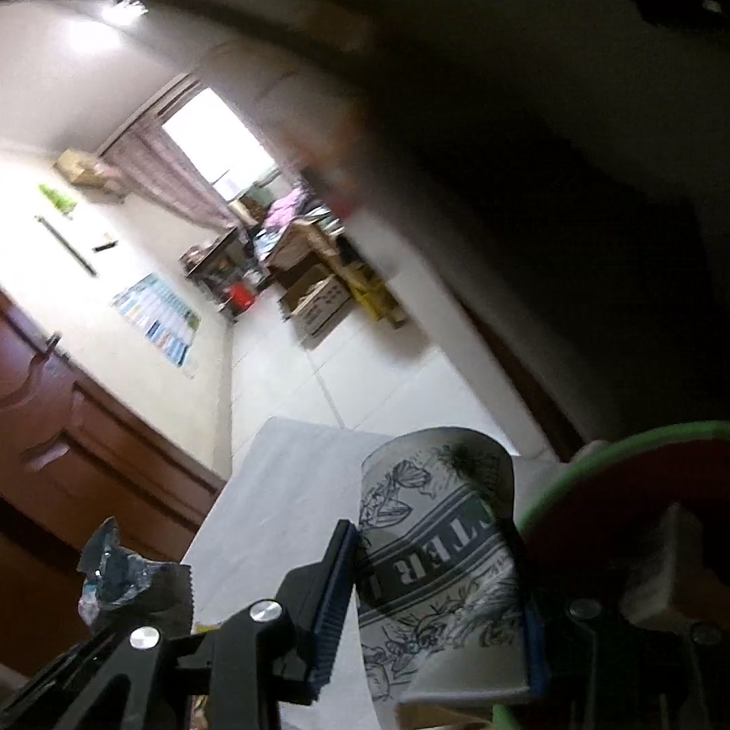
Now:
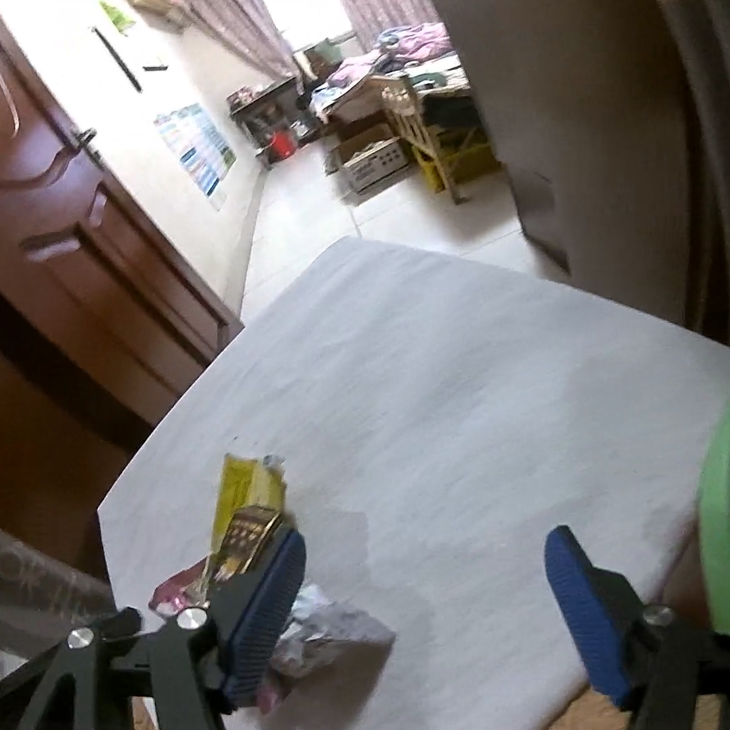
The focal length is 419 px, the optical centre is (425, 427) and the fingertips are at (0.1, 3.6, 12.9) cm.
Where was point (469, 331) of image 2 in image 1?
[347, 501]
